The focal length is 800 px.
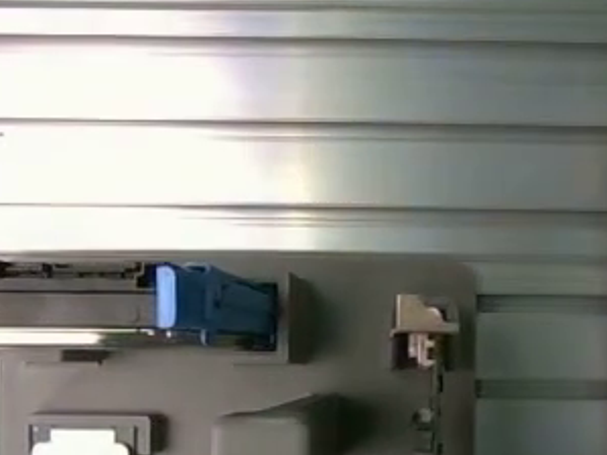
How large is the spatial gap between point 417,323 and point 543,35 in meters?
0.194

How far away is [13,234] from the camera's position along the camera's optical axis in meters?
0.406

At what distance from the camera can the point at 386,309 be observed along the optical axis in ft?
1.199

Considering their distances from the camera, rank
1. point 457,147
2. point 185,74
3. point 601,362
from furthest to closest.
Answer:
1. point 185,74
2. point 457,147
3. point 601,362

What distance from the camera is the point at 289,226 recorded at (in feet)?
1.258

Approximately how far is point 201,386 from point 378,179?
12.5 centimetres

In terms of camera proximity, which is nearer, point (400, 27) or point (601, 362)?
point (601, 362)

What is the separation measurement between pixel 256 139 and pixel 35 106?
0.107m

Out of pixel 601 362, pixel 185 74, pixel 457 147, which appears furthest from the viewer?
pixel 185 74

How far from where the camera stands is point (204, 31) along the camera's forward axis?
40.4 cm

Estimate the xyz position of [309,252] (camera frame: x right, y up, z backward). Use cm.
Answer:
(0.4, -1.2, -37.9)

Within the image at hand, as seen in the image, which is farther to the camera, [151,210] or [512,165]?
[151,210]

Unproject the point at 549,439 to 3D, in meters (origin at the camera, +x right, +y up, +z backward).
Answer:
(0.112, -0.097, -0.347)

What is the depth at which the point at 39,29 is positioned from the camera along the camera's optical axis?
0.419 m

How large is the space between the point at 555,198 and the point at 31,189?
0.809 feet

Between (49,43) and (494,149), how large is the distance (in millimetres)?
217

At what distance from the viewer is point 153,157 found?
1.311 feet

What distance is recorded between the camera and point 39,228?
1.327ft

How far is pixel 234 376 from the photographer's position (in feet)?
1.214

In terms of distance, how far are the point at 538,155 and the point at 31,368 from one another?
25.4 cm

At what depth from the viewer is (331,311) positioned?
0.369 metres

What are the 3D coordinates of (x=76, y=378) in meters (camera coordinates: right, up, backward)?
(-0.103, -0.070, -0.382)

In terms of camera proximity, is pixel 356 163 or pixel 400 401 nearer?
pixel 400 401
